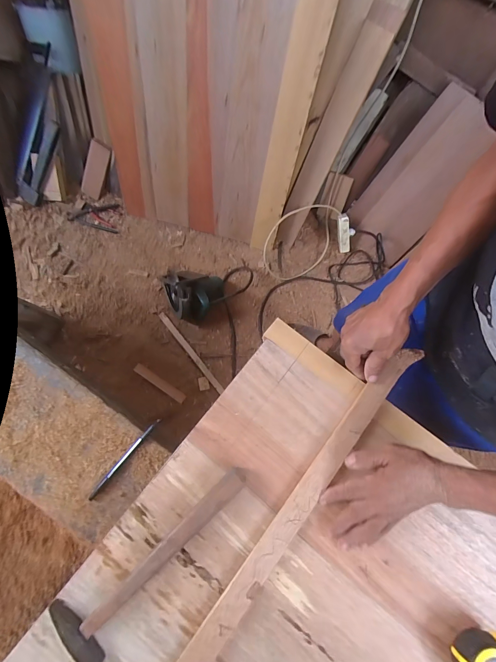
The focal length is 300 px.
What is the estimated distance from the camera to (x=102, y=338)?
1.149 m

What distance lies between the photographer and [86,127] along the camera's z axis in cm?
109.7

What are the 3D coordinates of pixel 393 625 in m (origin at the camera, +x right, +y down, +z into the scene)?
(0.192, 0.388, 0.400)

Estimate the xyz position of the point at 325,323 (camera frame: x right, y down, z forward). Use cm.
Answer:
(30.7, -3.0, 120.6)

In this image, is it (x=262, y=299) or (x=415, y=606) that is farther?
(x=262, y=299)

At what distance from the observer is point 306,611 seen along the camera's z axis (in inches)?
15.80

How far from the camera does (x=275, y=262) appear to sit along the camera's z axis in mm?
1265

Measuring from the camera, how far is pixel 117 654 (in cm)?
38.0

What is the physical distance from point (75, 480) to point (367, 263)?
4.129 feet

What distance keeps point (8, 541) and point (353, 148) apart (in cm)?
172.9

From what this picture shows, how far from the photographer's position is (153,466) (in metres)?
0.488

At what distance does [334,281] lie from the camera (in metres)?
1.276

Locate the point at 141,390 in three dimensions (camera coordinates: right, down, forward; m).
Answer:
(-0.379, 0.211, 1.084)

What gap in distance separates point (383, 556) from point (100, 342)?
3.519ft

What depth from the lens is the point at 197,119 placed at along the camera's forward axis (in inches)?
36.85

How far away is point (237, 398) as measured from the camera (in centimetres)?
47.0

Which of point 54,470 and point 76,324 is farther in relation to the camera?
point 76,324

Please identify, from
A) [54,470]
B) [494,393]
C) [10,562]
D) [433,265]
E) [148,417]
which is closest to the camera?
[433,265]

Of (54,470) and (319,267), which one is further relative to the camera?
(319,267)

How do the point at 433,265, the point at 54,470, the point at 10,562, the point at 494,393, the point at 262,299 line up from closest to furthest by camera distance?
the point at 433,265, the point at 494,393, the point at 54,470, the point at 10,562, the point at 262,299

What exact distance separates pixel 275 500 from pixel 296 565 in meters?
0.085

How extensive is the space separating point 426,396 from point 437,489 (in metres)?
0.337

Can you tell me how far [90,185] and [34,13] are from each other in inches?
19.01
